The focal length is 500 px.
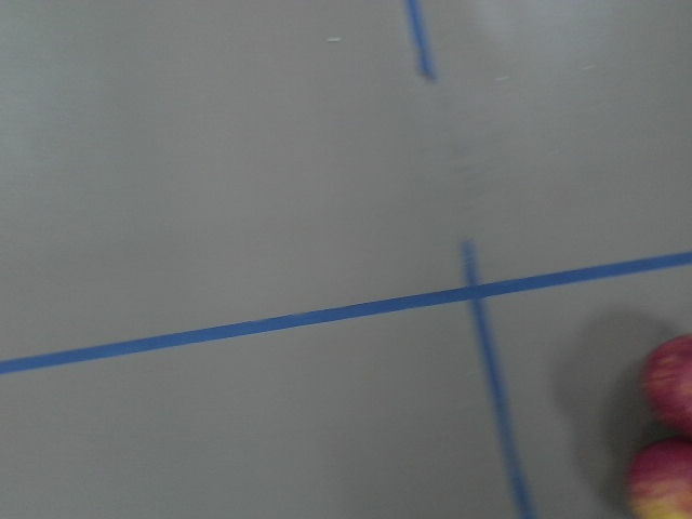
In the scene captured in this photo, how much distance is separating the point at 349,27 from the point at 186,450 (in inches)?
13.90

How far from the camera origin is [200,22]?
408 millimetres

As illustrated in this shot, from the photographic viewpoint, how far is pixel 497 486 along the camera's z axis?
14.39 inches

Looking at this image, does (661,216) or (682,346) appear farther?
(661,216)

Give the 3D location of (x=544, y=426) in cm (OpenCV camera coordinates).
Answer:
(14.5, 12.1, 36.7)

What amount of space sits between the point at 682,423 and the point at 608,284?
0.104m

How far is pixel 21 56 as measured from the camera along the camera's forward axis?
1.355 feet

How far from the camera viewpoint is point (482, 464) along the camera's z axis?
368 mm

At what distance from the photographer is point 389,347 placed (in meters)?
0.379

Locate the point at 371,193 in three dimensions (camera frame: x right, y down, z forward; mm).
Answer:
(20, -53, 390)

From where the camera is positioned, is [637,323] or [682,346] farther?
[637,323]

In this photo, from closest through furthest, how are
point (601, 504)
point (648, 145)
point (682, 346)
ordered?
1. point (682, 346)
2. point (601, 504)
3. point (648, 145)

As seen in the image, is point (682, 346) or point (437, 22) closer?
point (682, 346)

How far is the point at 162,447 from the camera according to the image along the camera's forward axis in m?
0.380

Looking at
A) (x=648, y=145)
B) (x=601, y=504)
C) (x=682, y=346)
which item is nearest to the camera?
(x=682, y=346)

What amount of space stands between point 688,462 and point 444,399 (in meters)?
0.156

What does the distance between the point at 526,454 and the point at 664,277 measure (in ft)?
0.550

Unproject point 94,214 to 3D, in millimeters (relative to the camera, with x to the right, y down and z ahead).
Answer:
(-200, -37, 399)

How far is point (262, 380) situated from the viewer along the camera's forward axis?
38.1 cm

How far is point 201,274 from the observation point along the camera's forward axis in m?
0.391

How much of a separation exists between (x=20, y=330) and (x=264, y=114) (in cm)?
25.7

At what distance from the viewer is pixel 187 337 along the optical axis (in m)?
0.387

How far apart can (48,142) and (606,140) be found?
1.450ft
